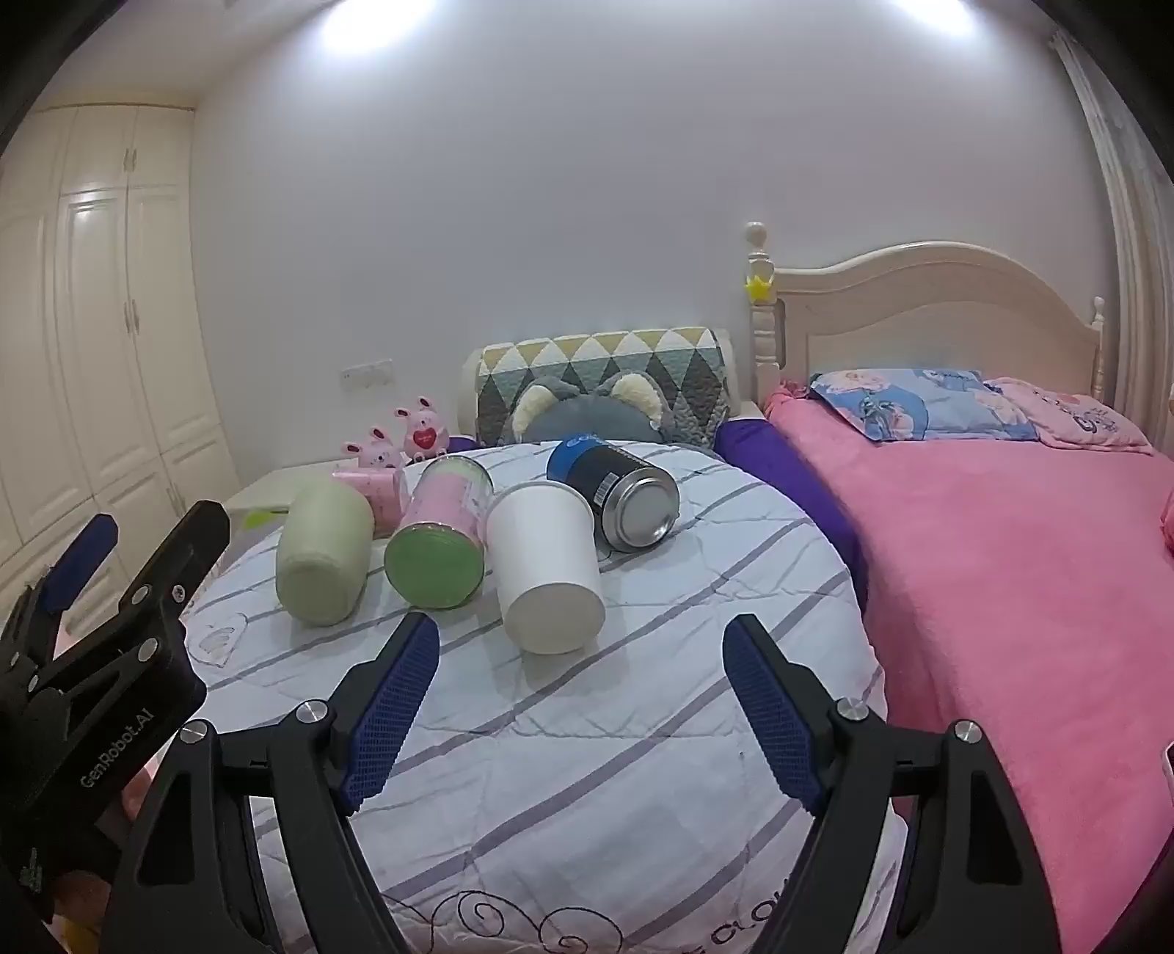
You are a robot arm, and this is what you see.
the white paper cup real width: 54 millimetres
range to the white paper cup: 246 millimetres
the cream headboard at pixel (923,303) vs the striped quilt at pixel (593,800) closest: the striped quilt
